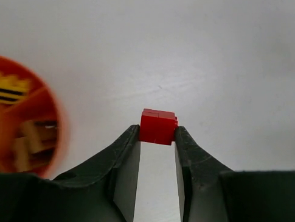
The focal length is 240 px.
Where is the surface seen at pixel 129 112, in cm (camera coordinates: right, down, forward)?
(-2.5, 0.1, 34.1)

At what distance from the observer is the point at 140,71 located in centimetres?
35.1

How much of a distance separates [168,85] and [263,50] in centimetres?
18.3

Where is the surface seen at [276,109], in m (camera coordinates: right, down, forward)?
(0.215, -0.002, 0.380)

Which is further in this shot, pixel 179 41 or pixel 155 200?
pixel 179 41

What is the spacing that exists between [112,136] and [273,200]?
31.0 centimetres

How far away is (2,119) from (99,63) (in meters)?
0.16

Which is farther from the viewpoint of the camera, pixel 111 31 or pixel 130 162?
pixel 111 31

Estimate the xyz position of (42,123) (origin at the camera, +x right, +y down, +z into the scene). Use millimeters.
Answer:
(-105, 13, 246)

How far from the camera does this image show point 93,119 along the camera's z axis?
332 millimetres

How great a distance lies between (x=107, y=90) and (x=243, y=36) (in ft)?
0.80

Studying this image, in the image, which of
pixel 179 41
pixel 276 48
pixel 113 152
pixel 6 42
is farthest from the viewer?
pixel 276 48

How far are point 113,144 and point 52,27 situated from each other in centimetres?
28.8

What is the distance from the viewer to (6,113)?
0.23m

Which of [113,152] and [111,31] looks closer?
[113,152]

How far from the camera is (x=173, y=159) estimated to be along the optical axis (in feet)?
1.12

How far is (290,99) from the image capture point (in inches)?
15.24

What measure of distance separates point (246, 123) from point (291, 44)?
176 mm

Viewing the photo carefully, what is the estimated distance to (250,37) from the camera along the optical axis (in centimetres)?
39.0

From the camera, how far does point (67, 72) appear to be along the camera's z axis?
13.17 inches

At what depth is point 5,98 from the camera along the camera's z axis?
24.2 centimetres

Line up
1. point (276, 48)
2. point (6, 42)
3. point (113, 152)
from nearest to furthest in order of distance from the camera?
point (113, 152) < point (6, 42) < point (276, 48)

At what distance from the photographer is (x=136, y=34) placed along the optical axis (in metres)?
0.36
